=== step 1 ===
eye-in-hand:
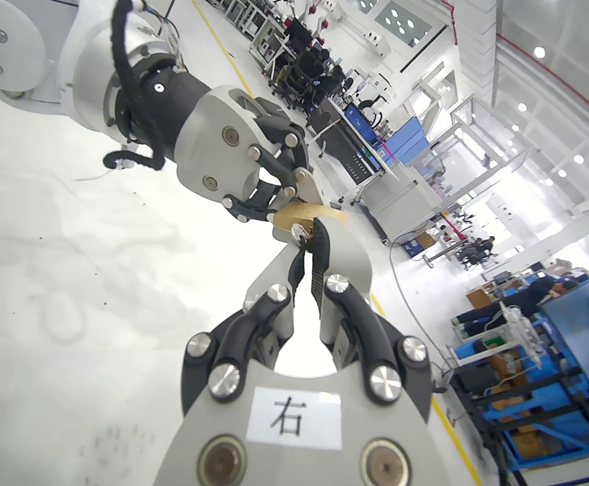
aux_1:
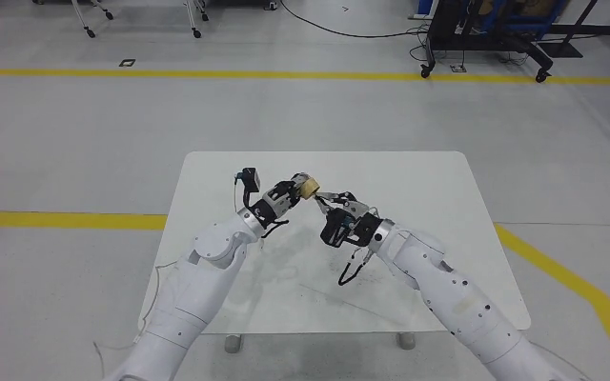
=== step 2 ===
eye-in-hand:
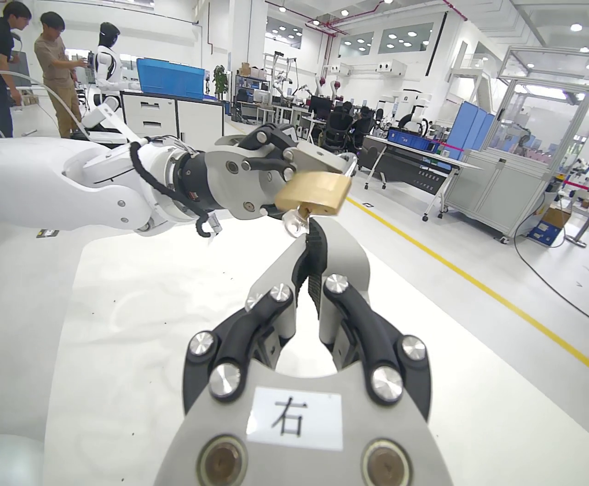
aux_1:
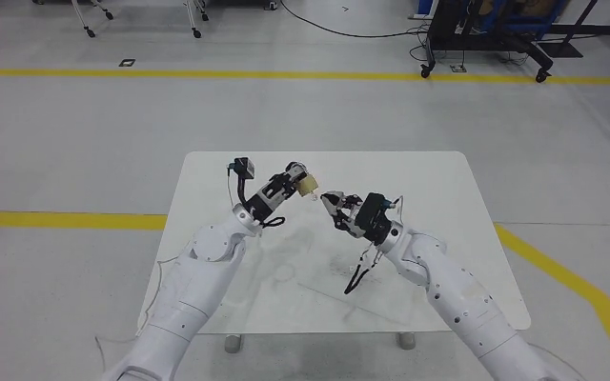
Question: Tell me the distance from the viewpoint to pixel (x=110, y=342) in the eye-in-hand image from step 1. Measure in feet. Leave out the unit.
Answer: 0.7

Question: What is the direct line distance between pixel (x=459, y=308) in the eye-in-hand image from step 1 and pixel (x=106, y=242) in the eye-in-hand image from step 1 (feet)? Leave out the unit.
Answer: 16.0

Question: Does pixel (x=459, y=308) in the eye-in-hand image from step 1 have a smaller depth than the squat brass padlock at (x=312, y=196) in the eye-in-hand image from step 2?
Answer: No.

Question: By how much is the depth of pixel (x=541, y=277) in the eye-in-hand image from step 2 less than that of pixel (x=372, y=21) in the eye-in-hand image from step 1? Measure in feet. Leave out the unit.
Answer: 10.9

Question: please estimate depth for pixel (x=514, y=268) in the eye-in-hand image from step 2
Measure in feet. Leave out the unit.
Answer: 6.6

